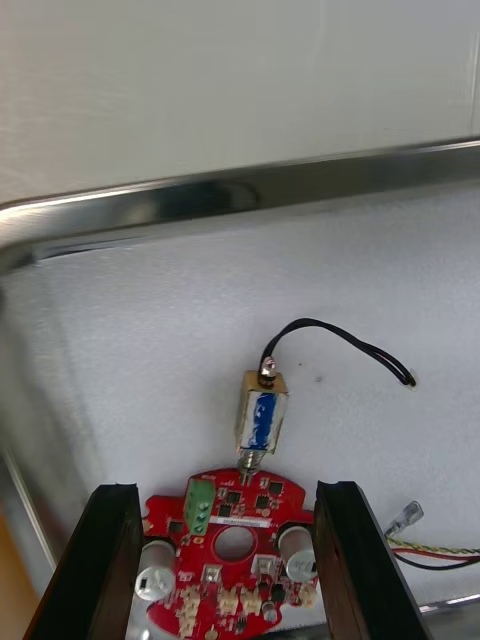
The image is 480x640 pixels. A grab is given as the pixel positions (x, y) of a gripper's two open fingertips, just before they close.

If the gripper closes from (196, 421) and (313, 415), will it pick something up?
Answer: Yes

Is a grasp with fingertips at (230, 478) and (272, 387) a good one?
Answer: No

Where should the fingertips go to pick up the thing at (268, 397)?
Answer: [[210, 395], [304, 402]]

